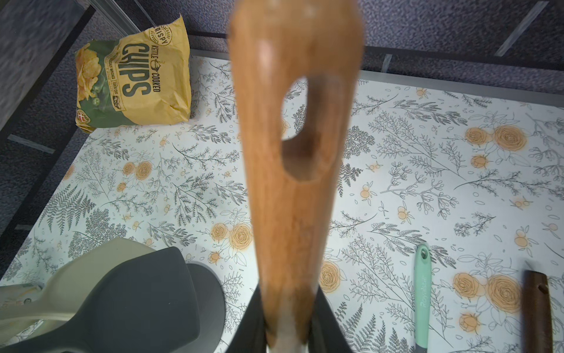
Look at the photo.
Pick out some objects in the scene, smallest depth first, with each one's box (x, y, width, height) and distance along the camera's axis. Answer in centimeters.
beige spatula: [0, 238, 155, 104], 16.6 cm
dark gray spatula: [0, 247, 200, 106], 19.2 cm
mint green handle utensil: [414, 244, 18, 109], 25.2 cm
yellow chips bag: [75, 16, 116, 117], 38.2 cm

